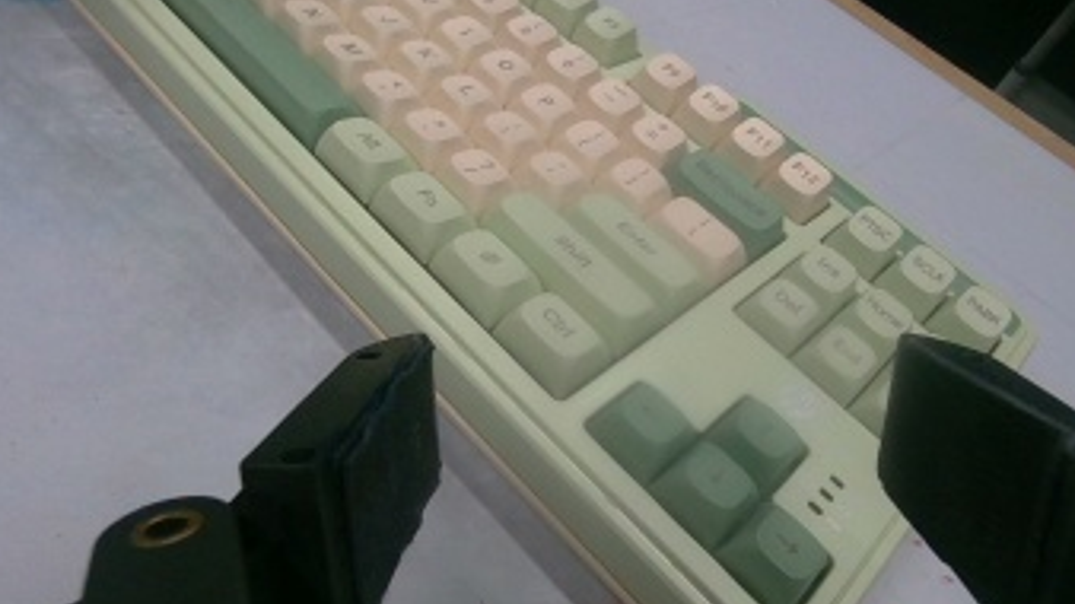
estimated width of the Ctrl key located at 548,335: 2.2 cm
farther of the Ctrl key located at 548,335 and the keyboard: the keyboard
